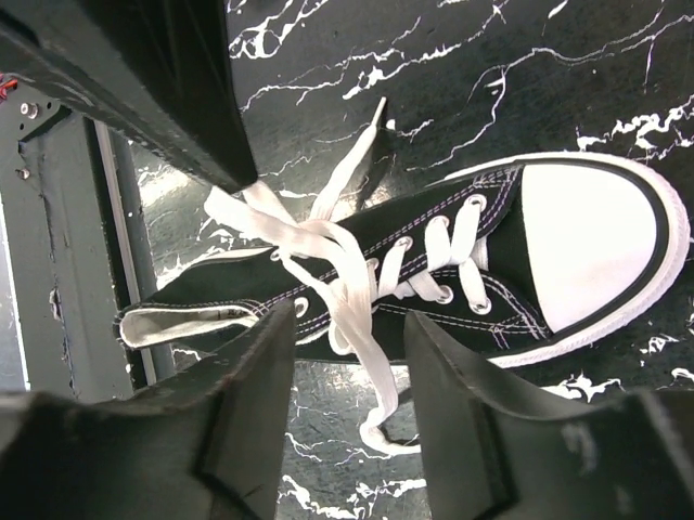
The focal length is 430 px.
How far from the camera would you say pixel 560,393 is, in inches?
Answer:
Estimated at 7.7 inches.
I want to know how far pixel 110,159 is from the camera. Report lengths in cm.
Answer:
That's 33.5 centimeters.
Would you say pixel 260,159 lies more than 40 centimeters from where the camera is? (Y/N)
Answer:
N
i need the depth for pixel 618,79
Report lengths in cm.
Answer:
It's roughly 19.0 centimeters from the lens.
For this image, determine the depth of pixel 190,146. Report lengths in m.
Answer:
Somewhere near 0.118 meters.
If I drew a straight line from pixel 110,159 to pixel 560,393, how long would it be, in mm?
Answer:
Roughly 351 millimeters in a straight line.
